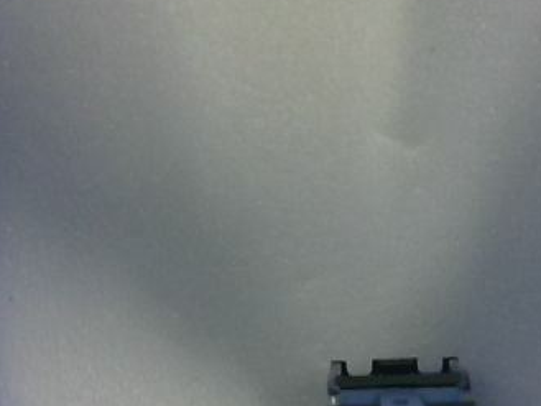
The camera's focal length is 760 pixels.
Now find how far pixel (489, 199) is from pixel (385, 283). Use inches. Tell me briefly. Pixel (385, 283) and pixel (489, 199) sit about 1.2 in from each other.
how far apart pixel (27, 132) and pixel (392, 278)
Use inches. Tell me briefly. The distance separating pixel (27, 132) and pixel (392, 278) is roughly 3.5 in.
Give the depth of pixel (385, 283) relative to the camera. Use inches. Tell me briefly. From the lens, pixel (385, 283) is about 7.0 in away.
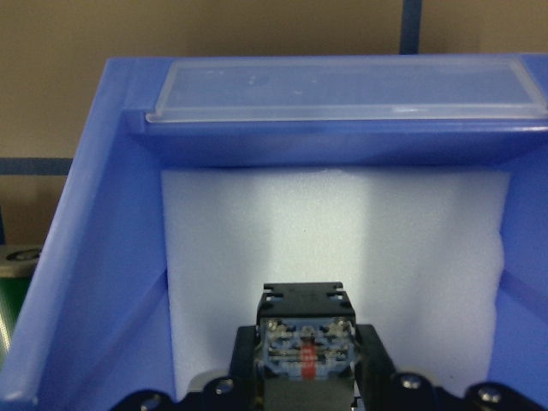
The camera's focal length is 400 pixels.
Now find how far pixel (320, 211) is from pixel (531, 85). Use inches. Tell me briefly. Pixel (531, 85) and pixel (320, 211) sit about 4.1 in from each other.
how far apart pixel (228, 345) and pixel (203, 166)
Use inches. Tell me briefly. The distance separating pixel (228, 345) and pixel (203, 166) is roughly 3.9 in.
Give the depth of pixel (228, 345) relative to the camera. Use inches. Tell me briefly. From the lens, pixel (228, 345) is about 8.5 in away.
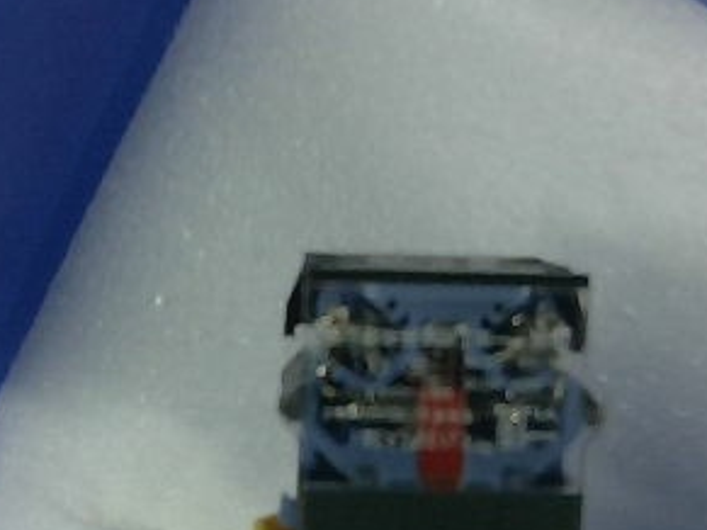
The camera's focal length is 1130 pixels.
Now find how far pixel (399, 15) is from pixel (108, 81). Use inches. Tell me briefly. Pixel (108, 81) and pixel (399, 15) sit about 2.0 in from each other.
how far apart pixel (681, 426) and pixel (52, 239)
Use inches. Tell me briefly. The distance separating pixel (681, 426) and pixel (52, 239) is roughly 4.6 in.
Give the depth of pixel (543, 499) relative to the camera. Use inches. Tell me briefly. From the lens, pixel (543, 499) is about 5.4 in away.
